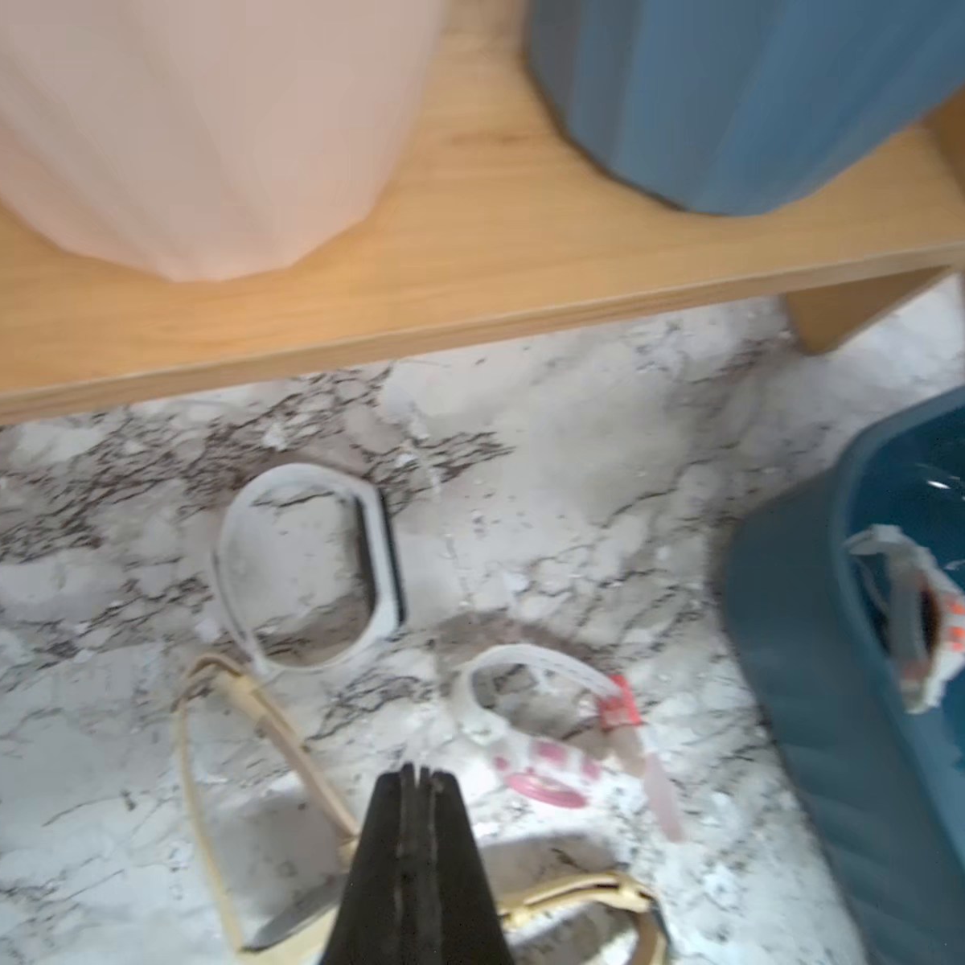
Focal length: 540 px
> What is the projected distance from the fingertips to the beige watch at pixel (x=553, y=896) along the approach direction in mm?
36 millimetres.
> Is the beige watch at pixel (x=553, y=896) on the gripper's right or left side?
Right.
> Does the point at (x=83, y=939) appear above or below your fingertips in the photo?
Below.
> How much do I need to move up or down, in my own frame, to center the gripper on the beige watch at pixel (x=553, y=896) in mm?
Down by 96 millimetres.
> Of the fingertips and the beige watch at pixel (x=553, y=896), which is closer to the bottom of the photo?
The beige watch at pixel (x=553, y=896).
